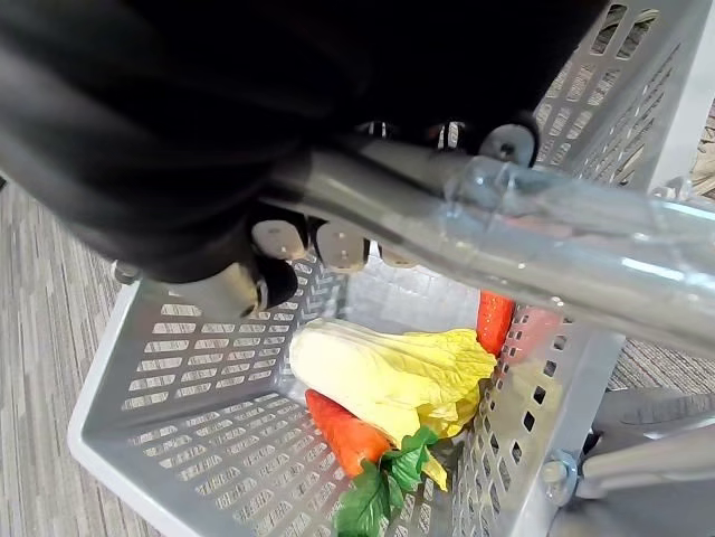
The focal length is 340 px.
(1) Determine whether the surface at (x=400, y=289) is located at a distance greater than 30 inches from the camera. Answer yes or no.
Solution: no
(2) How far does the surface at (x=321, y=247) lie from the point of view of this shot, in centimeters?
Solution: around 9.1 centimeters
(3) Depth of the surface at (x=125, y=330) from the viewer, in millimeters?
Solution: around 242 millimeters
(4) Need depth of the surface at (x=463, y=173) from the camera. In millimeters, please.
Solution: around 66 millimeters
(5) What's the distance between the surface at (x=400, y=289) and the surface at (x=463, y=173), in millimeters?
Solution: around 343 millimeters
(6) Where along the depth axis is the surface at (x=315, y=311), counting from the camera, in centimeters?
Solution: around 42.8 centimeters
